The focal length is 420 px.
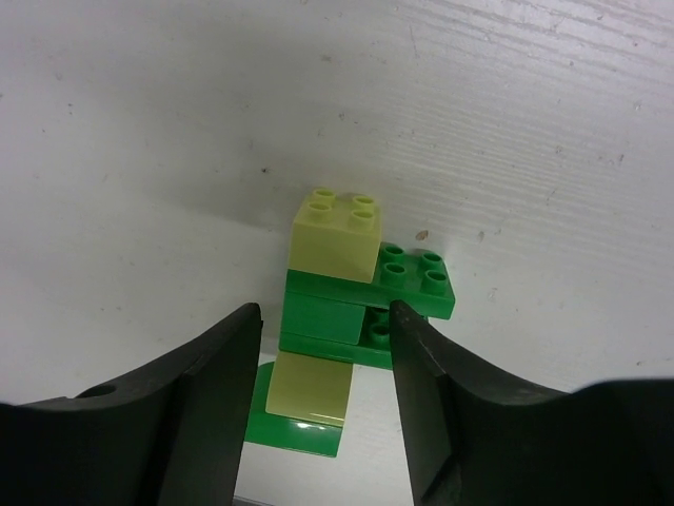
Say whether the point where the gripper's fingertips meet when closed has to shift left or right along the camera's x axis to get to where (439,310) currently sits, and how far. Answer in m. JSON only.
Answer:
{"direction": "right", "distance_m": 0.043}

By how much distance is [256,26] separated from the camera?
0.480ft

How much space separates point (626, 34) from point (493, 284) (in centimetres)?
10.2

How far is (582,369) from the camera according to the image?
7.89 inches

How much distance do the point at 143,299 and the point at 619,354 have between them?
230 millimetres

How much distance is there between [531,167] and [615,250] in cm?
5.4

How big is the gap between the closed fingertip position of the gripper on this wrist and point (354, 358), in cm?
3.2

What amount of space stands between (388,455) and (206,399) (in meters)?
0.182

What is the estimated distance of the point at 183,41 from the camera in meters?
0.150

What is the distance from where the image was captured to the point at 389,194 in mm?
170

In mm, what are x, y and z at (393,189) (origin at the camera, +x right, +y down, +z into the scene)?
(22, -27, 169)

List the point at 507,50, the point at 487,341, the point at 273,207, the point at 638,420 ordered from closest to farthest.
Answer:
the point at 638,420
the point at 507,50
the point at 273,207
the point at 487,341

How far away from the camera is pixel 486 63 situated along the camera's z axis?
14.6cm

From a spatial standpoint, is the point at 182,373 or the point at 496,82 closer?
the point at 182,373

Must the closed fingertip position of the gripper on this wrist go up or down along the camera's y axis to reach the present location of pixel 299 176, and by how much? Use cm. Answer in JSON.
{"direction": "up", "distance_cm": 5.1}

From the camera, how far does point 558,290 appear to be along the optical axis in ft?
0.600

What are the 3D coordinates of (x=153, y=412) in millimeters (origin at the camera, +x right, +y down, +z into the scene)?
(-29, 24, 64)

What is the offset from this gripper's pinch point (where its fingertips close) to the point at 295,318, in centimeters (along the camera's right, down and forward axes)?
(-1.2, 0.5, 1.4)

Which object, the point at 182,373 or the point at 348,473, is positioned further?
the point at 348,473

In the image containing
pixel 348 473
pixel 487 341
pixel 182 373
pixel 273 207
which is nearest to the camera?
pixel 182 373

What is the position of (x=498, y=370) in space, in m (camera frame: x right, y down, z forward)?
(0.033, 0.024, 0.086)

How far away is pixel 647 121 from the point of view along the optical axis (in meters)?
0.149

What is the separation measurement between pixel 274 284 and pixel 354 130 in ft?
0.257

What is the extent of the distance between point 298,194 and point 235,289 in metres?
0.057

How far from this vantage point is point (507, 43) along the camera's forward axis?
0.142 metres

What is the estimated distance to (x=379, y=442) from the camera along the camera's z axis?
234 mm
